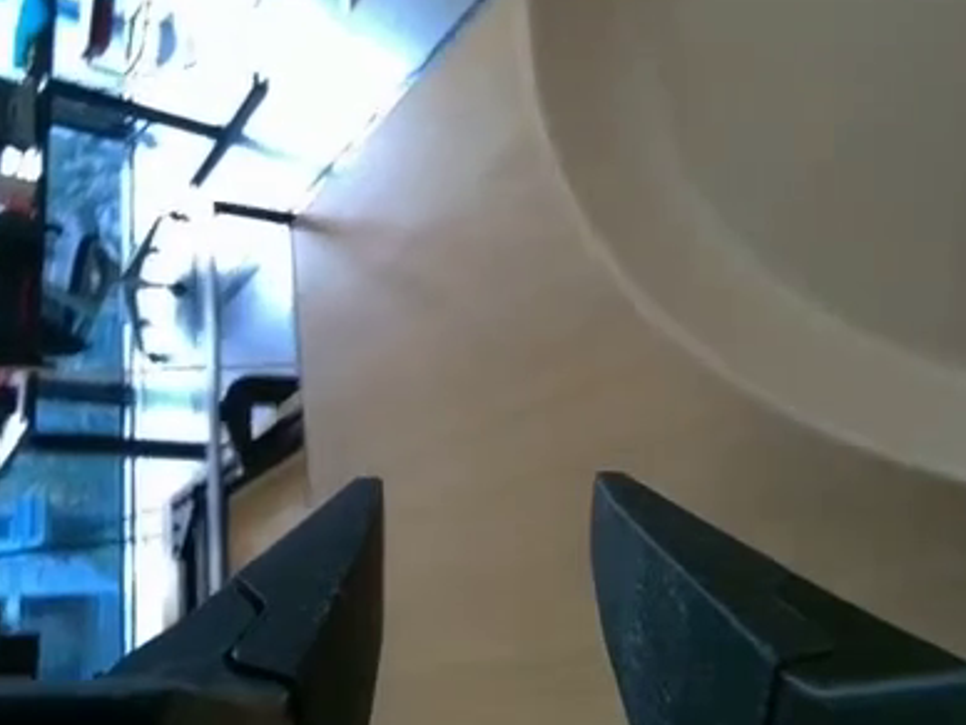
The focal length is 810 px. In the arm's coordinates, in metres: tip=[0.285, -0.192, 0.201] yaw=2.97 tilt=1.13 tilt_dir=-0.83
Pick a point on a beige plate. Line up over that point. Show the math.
Beige plate: at (880, 305)
Going straight down, the gripper lands at: (775, 520)
Offset right in the picture ≈ 0.022 m
Offset up in the picture ≈ 0.033 m
Picture right, in the arm's axes = (cos(yaw), sin(yaw)) = (cos(2.97), sin(2.97)) = (-0.985, 0.171)
Picture up, in the arm's axes = (-sin(yaw), cos(yaw)) = (-0.171, -0.985)
Move = offset right × picture right + offset up × picture up = 0.022 × (-0.985, 0.171) + 0.033 × (-0.171, -0.985) = (-0.027, -0.029) m
Target = tip + move = (0.285, -0.192) + (-0.027, -0.029) = (0.258, -0.221) m
Distance to move = √((-0.027)² + (-0.029)²) = 0.040 m
Already lined up (within 0.02 m)? 0.040 ≥ 0.02, so no
